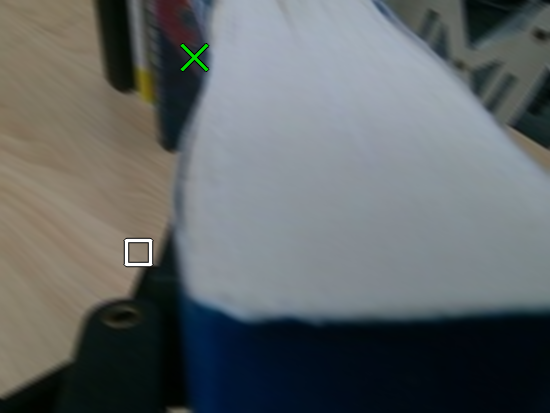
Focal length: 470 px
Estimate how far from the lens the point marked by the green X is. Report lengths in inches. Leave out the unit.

13.4

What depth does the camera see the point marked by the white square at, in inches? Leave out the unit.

13.3

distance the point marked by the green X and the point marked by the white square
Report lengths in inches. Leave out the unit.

5.9

